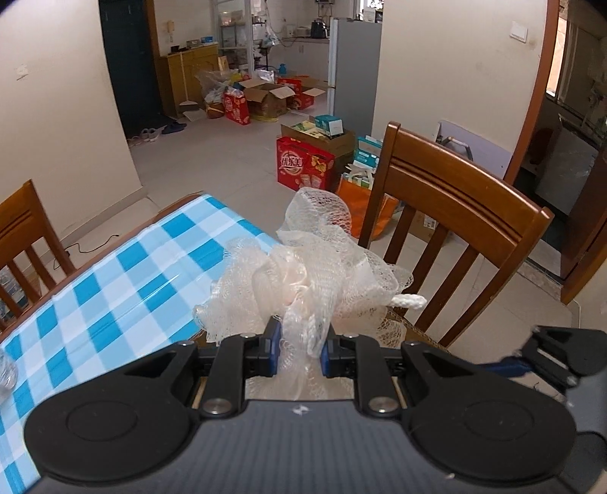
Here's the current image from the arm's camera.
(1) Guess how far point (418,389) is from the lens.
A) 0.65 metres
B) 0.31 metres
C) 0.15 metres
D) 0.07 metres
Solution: D)
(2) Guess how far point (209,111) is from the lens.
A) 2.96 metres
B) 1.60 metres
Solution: A)
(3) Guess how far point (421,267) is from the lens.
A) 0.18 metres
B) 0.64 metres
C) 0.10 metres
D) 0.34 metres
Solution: B)
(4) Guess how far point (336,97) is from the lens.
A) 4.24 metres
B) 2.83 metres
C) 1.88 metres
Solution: C)
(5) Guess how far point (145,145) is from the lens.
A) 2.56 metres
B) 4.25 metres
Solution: A)
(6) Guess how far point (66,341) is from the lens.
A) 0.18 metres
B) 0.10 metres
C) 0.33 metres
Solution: C)
